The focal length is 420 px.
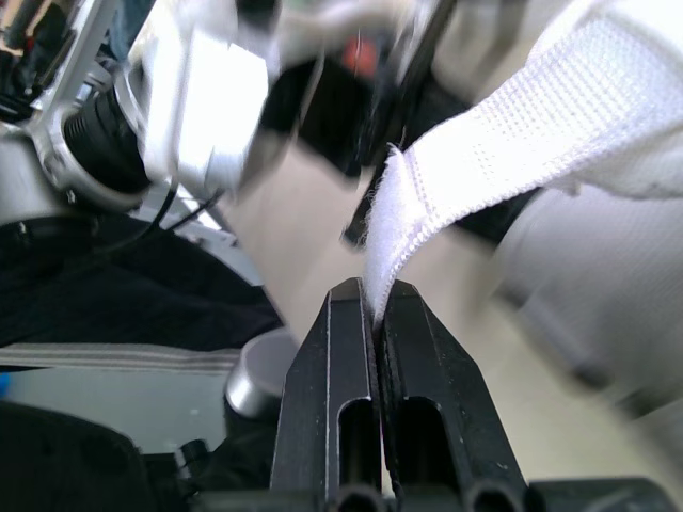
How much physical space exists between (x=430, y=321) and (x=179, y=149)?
90 mm

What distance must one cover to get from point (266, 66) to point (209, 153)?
0.029 metres

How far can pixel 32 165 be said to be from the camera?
0.240m

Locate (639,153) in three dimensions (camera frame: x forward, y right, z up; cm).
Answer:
(6.2, 4.5, 1.6)

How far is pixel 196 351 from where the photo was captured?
81.0cm

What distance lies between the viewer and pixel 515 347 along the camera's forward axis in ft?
0.585

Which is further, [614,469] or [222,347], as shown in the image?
[222,347]

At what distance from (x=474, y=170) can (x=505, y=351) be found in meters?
0.134

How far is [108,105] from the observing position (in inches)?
8.44

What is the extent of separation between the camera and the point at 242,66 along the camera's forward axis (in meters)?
0.117

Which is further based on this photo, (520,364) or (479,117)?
(520,364)

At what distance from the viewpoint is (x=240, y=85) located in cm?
11.8

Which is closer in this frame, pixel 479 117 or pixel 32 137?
pixel 479 117

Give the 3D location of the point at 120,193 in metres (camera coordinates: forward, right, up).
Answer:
(0.246, -0.132, 0.038)

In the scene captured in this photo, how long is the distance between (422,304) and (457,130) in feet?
0.104

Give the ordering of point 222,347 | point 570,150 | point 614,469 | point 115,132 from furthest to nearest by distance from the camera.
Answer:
point 222,347
point 115,132
point 614,469
point 570,150

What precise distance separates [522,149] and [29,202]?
275 millimetres

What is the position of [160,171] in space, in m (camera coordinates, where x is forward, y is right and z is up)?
(0.125, -0.055, 0.026)

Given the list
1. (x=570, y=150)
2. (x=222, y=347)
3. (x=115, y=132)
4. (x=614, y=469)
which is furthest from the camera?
(x=222, y=347)

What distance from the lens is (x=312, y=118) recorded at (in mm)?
133

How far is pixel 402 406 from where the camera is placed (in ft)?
0.202

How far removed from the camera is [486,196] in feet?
0.215
